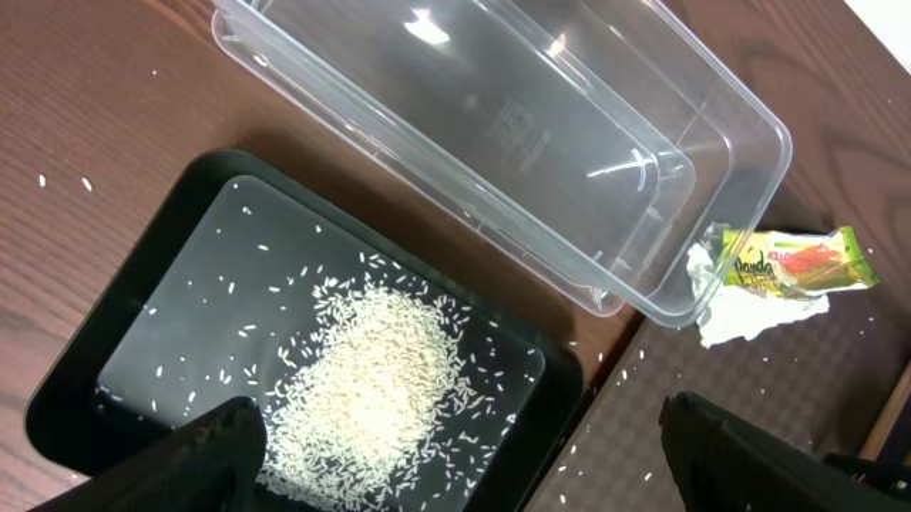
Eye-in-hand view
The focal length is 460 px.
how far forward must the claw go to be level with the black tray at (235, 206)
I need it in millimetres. 193
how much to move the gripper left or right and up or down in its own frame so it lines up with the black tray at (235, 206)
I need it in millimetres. left: 135, then down: 24
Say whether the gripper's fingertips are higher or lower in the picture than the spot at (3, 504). higher
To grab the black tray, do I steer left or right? left
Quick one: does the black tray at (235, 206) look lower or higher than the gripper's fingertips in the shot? higher
